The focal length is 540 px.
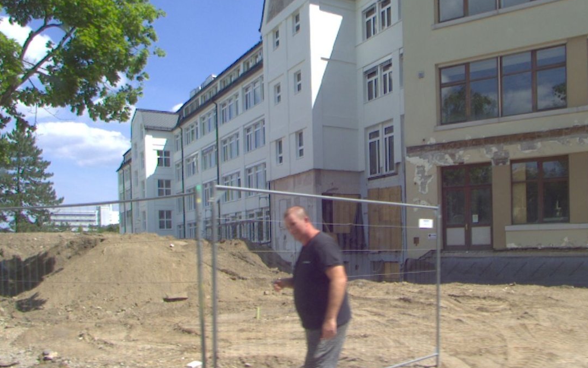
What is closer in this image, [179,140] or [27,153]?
[27,153]

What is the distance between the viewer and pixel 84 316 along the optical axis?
1160 centimetres

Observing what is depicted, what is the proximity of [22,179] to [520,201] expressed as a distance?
217 feet

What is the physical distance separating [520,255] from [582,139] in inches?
188

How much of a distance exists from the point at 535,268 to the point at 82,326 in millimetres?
16681

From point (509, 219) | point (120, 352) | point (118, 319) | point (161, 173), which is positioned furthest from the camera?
point (161, 173)

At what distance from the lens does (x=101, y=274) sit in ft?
47.6

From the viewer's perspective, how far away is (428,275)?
2266cm

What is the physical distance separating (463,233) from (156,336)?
53.9ft

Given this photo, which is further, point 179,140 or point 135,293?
point 179,140

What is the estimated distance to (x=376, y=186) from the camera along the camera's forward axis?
3493cm

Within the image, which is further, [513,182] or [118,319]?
[513,182]

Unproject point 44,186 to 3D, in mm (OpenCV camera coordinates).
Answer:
(-31114, 491, 70226)

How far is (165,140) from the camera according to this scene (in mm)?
76284

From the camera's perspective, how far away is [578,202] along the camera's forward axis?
64.8 feet

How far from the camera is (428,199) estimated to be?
23.1 m

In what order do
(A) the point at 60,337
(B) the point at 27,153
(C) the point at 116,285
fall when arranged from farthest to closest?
(B) the point at 27,153 → (C) the point at 116,285 → (A) the point at 60,337

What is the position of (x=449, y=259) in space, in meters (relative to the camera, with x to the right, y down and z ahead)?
(6.63, 3.06, 22.39)

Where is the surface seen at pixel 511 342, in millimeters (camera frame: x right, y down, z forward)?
(3468, 2412, 8134)

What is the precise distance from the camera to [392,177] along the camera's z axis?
3361cm

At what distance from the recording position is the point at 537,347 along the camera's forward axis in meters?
7.68

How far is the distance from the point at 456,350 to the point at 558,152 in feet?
50.5

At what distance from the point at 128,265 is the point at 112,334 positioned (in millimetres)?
5338
